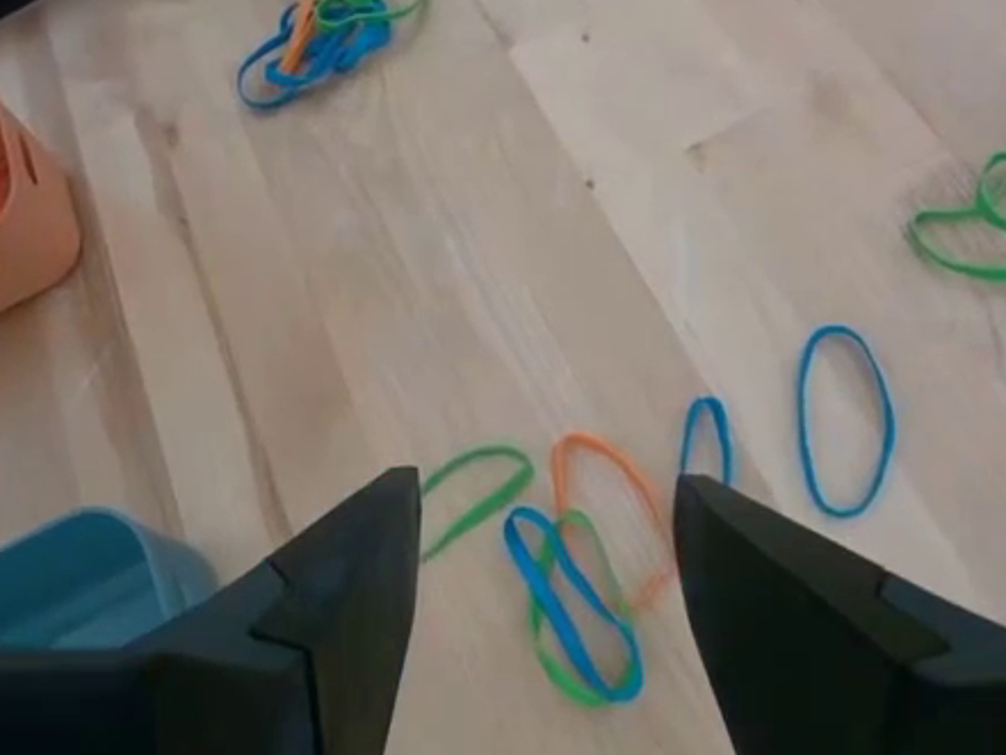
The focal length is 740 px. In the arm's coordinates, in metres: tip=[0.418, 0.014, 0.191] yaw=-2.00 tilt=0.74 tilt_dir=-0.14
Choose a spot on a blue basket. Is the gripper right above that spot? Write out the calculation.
Blue basket: pixel (78, 587)
Spot straight below the gripper: (637, 580)
Error right in the picture ≈ -0.238 m
Error up in the picture ≈ -0.001 m
Picture right, in the arm's axes = (cos(yaw), sin(yaw)) = (cos(-2.00), sin(-2.00)) = (-0.416, -0.909)
Picture up, in the arm's axes = (-sin(yaw), cos(yaw)) = (0.909, -0.416)
Move = error right * picture right + error up * picture up = -0.238 * (-0.416, -0.909) + (-0.001) * (0.909, -0.416) = (0.098, 0.217) m
New position = tip + move = (0.418, 0.014) + (0.098, 0.217) = (0.516, 0.231) m
Length of the move = sqrt(0.098^2 + 0.217^2) = 0.238 m
Lined up (within 0.02 m)? 0.238 >= 0.02, so no
